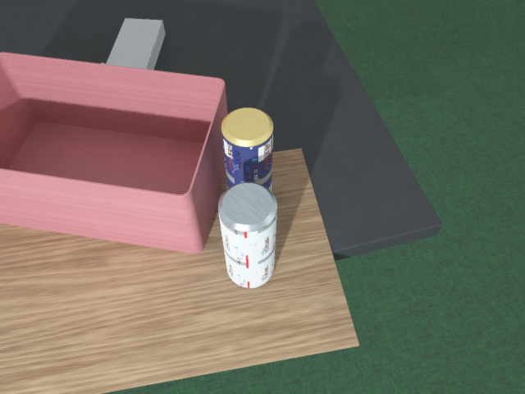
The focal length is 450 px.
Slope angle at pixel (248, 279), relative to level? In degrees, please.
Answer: approx. 90°
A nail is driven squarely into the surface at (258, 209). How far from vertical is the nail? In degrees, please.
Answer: approx. 0°
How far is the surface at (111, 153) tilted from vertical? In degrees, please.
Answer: approx. 90°
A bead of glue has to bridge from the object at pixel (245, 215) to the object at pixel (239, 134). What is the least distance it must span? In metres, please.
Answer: approx. 0.043m
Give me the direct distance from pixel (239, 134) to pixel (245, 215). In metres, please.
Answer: approx. 0.095m
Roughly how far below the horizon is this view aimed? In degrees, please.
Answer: approx. 56°
